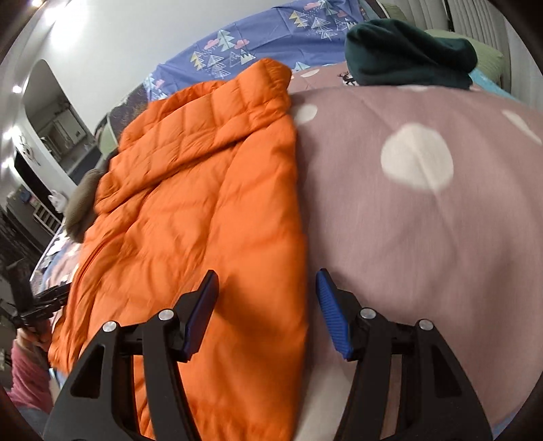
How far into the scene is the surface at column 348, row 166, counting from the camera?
162 mm
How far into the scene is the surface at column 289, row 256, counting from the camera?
114 mm
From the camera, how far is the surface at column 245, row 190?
165 mm
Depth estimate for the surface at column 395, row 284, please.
97 mm
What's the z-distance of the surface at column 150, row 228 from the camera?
202 mm
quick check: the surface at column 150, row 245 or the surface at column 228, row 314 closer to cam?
The surface at column 228, row 314
